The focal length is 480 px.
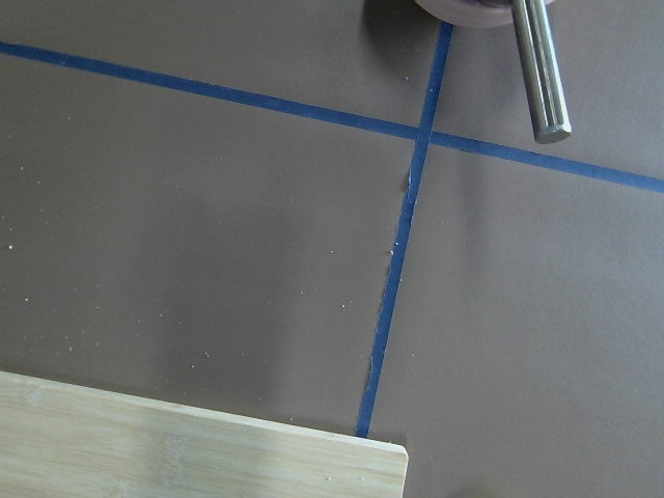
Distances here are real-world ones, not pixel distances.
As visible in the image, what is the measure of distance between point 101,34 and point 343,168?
21.9 centimetres

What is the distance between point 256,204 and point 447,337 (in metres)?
0.182

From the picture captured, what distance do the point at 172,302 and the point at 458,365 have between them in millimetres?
228

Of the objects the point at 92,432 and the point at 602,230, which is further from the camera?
the point at 602,230

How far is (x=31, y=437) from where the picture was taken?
0.354m

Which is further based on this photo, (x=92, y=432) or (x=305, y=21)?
(x=305, y=21)

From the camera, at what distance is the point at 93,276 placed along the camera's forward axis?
37.4 centimetres

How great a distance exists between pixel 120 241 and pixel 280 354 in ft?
0.502

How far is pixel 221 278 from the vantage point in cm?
37.5

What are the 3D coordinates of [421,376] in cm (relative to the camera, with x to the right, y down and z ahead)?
(6.9, 10.0, 37.4)

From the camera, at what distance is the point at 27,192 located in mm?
376

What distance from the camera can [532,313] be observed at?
376mm

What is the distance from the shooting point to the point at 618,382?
376 millimetres

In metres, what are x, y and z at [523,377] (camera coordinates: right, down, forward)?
(0.149, 0.101, 0.375)

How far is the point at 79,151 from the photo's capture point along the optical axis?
1.234 feet

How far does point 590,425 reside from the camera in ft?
1.229

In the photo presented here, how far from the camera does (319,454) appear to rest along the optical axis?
0.359 metres

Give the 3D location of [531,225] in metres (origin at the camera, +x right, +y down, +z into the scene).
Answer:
(0.156, -0.017, 0.378)

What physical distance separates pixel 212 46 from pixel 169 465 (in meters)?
0.323

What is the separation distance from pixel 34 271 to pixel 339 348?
0.246m
